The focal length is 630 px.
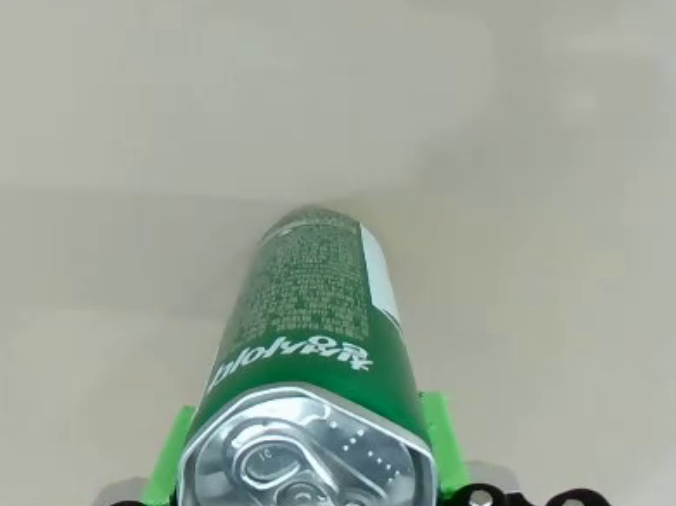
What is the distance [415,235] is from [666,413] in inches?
5.39

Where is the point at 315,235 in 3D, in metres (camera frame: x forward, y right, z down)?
(0.176, -0.006, -0.005)

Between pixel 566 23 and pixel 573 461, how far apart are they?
177 millimetres

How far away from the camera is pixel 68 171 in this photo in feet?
0.708

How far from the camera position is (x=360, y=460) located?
101 mm

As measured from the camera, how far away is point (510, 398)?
9.44 inches

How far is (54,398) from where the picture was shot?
255 millimetres

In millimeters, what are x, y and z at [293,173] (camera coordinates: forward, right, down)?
(212, -15, -27)

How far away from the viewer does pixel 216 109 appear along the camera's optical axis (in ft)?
0.673

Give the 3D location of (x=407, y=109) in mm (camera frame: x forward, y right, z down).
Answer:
(201, 23, -46)

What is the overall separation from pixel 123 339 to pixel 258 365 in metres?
0.154

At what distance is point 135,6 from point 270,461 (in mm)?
160

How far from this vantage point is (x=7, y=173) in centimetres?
21.5

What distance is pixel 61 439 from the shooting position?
0.263 metres

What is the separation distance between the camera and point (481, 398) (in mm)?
240

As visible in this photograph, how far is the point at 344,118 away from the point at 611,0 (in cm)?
9.8

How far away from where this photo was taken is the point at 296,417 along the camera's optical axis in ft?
0.325

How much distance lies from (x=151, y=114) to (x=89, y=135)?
2.6 centimetres
